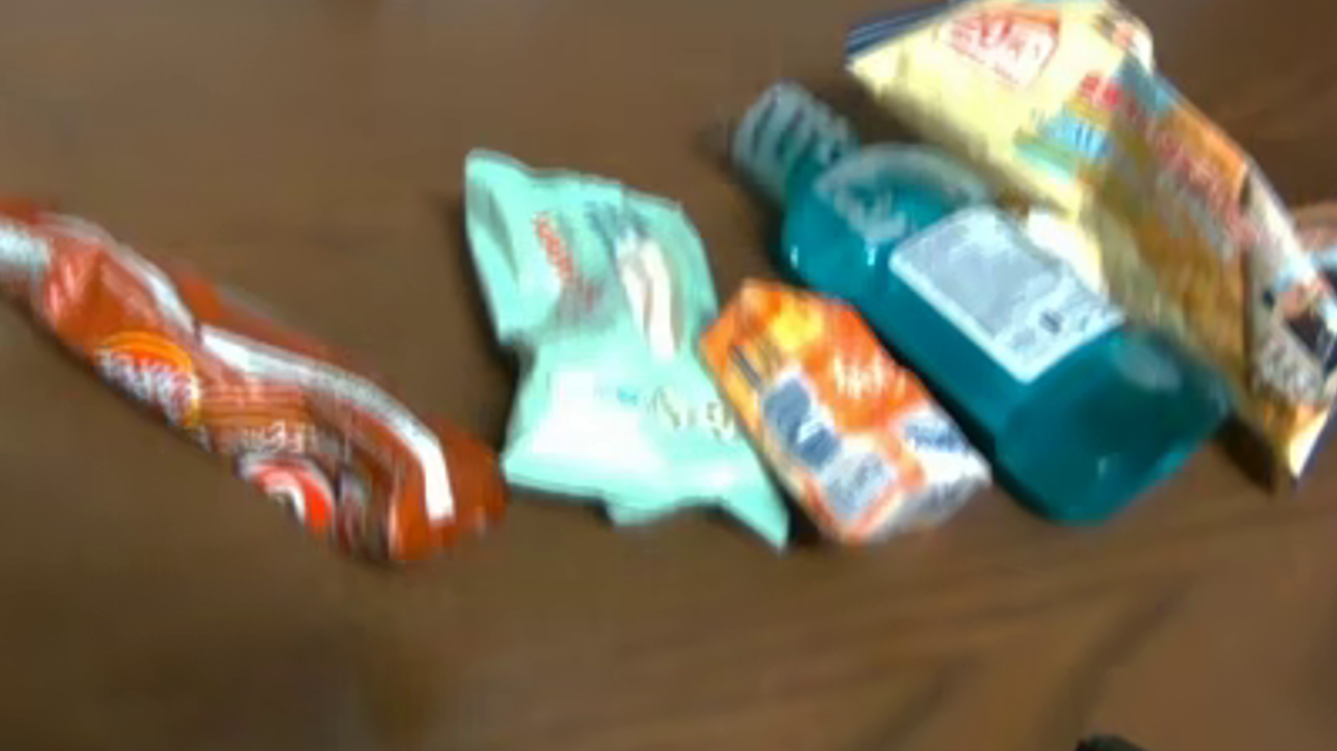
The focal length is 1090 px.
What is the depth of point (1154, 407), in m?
0.30
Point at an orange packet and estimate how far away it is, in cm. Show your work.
Location: (872, 460)
Opposite edges: (737, 297), (926, 523)
Span in the image = √((926 - 737)² + (523 - 297)²) = 295 px
True span ≈ 7.8 cm
Distance = focal length × true span / span in the image = 1090 × 7.8 / 295 = 28.8 cm
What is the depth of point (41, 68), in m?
0.37
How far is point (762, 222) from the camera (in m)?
0.38
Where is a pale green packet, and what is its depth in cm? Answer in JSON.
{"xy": [591, 256], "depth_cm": 30.8}
